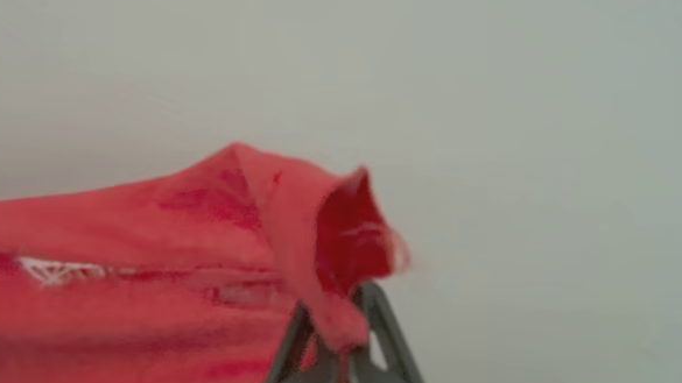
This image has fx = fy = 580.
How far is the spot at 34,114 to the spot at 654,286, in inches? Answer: I get 11.9 in.
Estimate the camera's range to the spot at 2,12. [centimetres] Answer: I'd say 25.4 cm.
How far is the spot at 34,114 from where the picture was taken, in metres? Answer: The camera is 0.274 m from the spot at 34,114.
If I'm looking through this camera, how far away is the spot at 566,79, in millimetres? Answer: Close to 230 mm.
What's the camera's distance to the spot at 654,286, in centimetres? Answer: Its depth is about 26.0 cm.
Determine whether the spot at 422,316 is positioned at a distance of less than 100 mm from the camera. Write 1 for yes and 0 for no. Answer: 0
